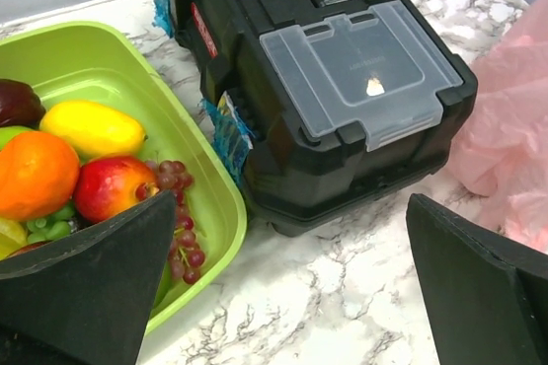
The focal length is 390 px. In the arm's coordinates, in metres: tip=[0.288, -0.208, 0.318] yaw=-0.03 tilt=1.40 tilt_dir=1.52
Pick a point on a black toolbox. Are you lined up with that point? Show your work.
Black toolbox: pixel (315, 62)
Spot straight below the gripper: (262, 314)
Error right in the image ≈ 0.024 m
Error up in the image ≈ 0.158 m
Image right, in the arm's axes = (cos(yaw), sin(yaw)) = (cos(-0.03), sin(-0.03)) = (1.000, -0.030)
Image up, in the arm's axes = (-sin(yaw), cos(yaw)) = (0.030, 1.000)
Move = error right × image right + error up × image up = 0.024 × (1.000, -0.030) + 0.158 × (0.030, 1.000) = (0.029, 0.157) m
Goal = tip + move = (0.288, -0.208) + (0.029, 0.157) = (0.317, -0.051) m
Length of the move = √(0.029² + 0.157²) = 0.160 m
Lined up (within 0.02 m)? 0.160 ≥ 0.02, so no
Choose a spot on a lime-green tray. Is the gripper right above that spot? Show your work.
Lime-green tray: pixel (220, 225)
Spot straight below the gripper: (262, 314)
Error right in the image ≈ -0.053 m
Error up in the image ≈ 0.090 m
Image right, in the arm's axes = (cos(yaw), sin(yaw)) = (cos(-0.03), sin(-0.03)) = (1.000, -0.030)
Image up, in the arm's axes = (-sin(yaw), cos(yaw)) = (0.030, 1.000)
Move = error right × image right + error up × image up = -0.053 × (1.000, -0.030) + 0.090 × (0.030, 1.000) = (-0.050, 0.092) m
Goal = tip + move = (0.288, -0.208) + (-0.050, 0.092) = (0.238, -0.116) m
Length of the move = √((-0.050)² + 0.092²) = 0.105 m
Lined up (within 0.02 m)? 0.105 ≥ 0.02, so no
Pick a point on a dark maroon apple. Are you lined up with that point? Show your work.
Dark maroon apple: pixel (7, 102)
Spot straight below the gripper: (262, 314)
Error right in the image ≈ -0.286 m
Error up in the image ≈ 0.195 m
Image right, in the arm's axes = (cos(yaw), sin(yaw)) = (cos(-0.03), sin(-0.03)) = (1.000, -0.030)
Image up, in the arm's axes = (-sin(yaw), cos(yaw)) = (0.030, 1.000)
Move = error right × image right + error up × image up = -0.286 × (1.000, -0.030) + 0.195 × (0.030, 1.000) = (-0.280, 0.204) m
Goal = tip + move = (0.288, -0.208) + (-0.280, 0.204) = (0.008, -0.004) m
Length of the move = √((-0.280)² + 0.204²) = 0.346 m
Lined up (within 0.02 m)? 0.346 ≥ 0.02, so no
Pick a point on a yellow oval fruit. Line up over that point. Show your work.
Yellow oval fruit: pixel (93, 129)
Spot straight below the gripper: (262, 314)
Error right in the image ≈ -0.195 m
Error up in the image ≈ 0.174 m
Image right, in the arm's axes = (cos(yaw), sin(yaw)) = (cos(-0.03), sin(-0.03)) = (1.000, -0.030)
Image up, in the arm's axes = (-sin(yaw), cos(yaw)) = (0.030, 1.000)
Move = error right × image right + error up × image up = -0.195 × (1.000, -0.030) + 0.174 × (0.030, 1.000) = (-0.190, 0.180) m
Goal = tip + move = (0.288, -0.208) + (-0.190, 0.180) = (0.098, -0.028) m
Length of the move = √((-0.190)² + 0.180²) = 0.262 m
Lined up to begin with (within 0.02 m)? 0.262 ≥ 0.02, so no
